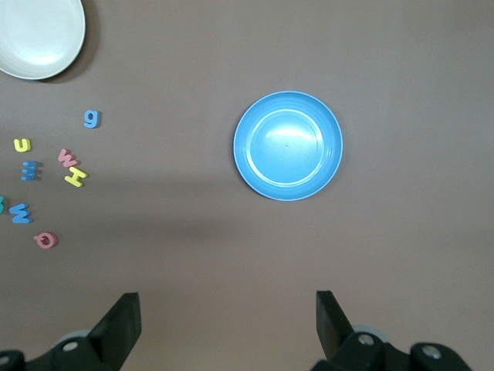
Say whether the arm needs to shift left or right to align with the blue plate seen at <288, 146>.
It's right for the blue plate seen at <288, 146>.
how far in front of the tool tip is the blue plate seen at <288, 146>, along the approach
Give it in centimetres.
About 41 centimetres.
